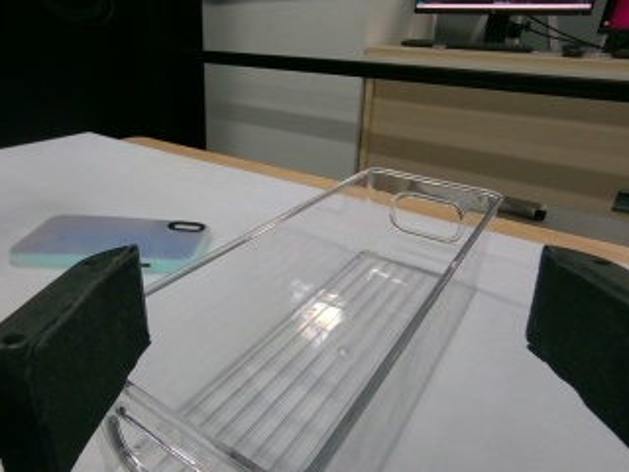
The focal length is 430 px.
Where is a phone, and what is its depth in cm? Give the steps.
Pixel: (71, 236)
Edge pixels: (23, 239), (205, 247)
Span in the image = √((205 - 23)² + (247 - 239)²) = 182 px
Real span ≈ 15.1 cm
Distance = focal length × real span / span in the image = 430 × 15.1 / 182 = 35.7 cm
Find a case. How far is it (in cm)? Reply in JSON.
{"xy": [305, 321], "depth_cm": 26.9}
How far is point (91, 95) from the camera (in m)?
1.325
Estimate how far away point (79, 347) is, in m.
0.069
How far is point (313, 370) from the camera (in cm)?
23.1
